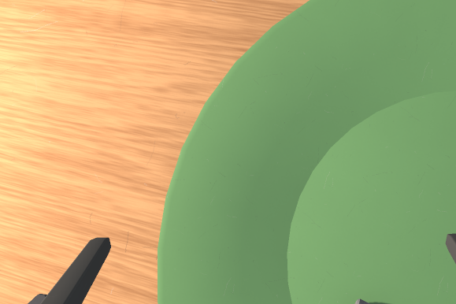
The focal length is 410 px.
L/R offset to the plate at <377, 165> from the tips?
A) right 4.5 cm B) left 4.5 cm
A) right 4.5 cm

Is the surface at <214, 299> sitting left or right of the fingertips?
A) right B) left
B) left

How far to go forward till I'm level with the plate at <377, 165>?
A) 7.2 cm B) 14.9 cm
A) 7.2 cm

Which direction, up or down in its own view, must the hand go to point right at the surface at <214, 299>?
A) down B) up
A) down

